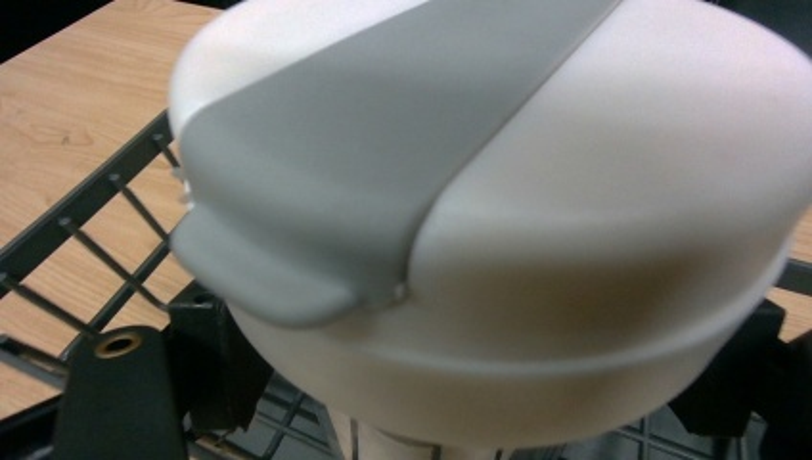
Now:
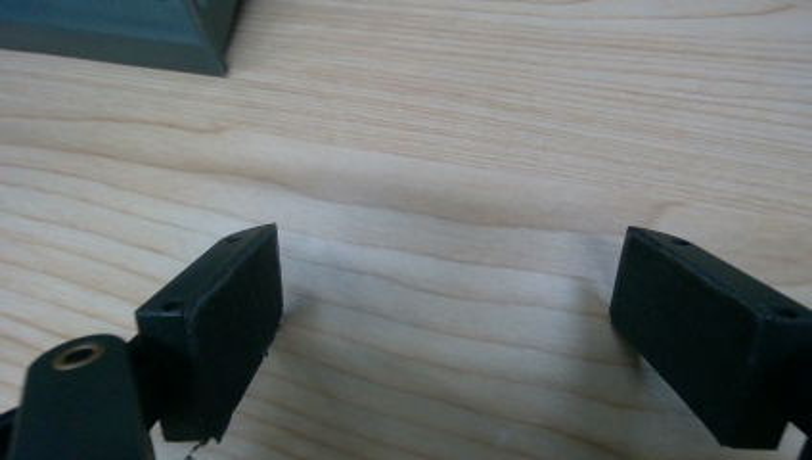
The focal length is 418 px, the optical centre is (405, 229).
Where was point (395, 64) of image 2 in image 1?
out of view
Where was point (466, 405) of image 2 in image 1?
out of view
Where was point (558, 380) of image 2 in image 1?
out of view
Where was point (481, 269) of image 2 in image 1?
out of view
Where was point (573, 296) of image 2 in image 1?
out of view
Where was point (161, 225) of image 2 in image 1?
out of view
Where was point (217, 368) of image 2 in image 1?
on the gripper
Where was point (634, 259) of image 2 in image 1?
on the gripper
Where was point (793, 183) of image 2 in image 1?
out of view
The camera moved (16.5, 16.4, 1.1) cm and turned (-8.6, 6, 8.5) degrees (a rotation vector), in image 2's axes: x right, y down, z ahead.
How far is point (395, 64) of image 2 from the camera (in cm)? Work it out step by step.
Match in image 1: out of view, so can't triangulate
Estimated depth ≈ 14.4 cm
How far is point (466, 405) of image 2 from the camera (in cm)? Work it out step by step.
Match in image 1: out of view, so can't triangulate
Estimated depth ≈ 9.3 cm
